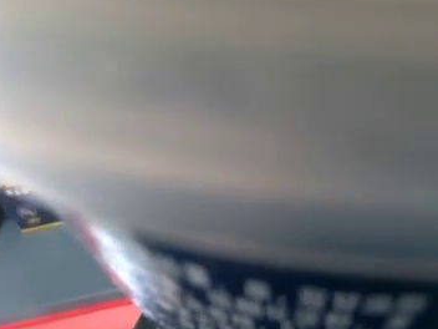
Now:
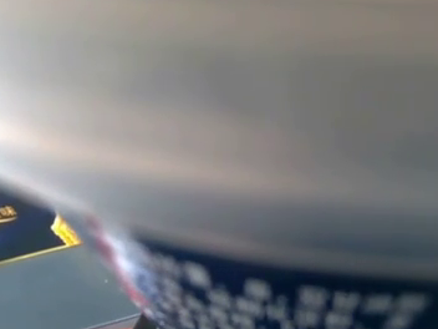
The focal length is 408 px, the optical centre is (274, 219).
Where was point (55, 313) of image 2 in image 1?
[93, 273]
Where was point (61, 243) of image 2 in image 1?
hidden
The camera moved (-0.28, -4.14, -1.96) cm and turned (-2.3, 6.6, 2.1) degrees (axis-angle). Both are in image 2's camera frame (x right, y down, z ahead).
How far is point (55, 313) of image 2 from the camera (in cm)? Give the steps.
Same point in image 1: (93, 273)
Lens distortion: small
With the camera's turn undone = (93, 273) rotated by (2.3, -6.6, -2.1) degrees = (37, 267)
Parallax in y = 267 - 313 = -46 px
Pixels from centre = 267 - 219 = 48 px
Depth = (focal length × move down - pixels from centre × move ahead) / parallax = (408 × (-4.14) - 48 × (-1.96)) / (-46) = (-1689.12 - (-94.08)) / (-46) = -1595.04 / (-46) = 34.7 cm
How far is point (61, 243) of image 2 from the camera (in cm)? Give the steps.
Same point in image 1: hidden, so can't triangulate
Estimated depth ≈ 39.5 cm
